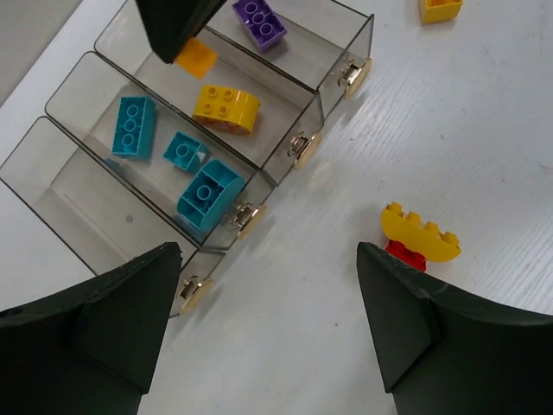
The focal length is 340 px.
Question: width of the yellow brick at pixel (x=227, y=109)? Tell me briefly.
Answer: Somewhere near 59 millimeters.

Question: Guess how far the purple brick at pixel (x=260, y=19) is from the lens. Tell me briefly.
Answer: Estimated at 350 millimeters.

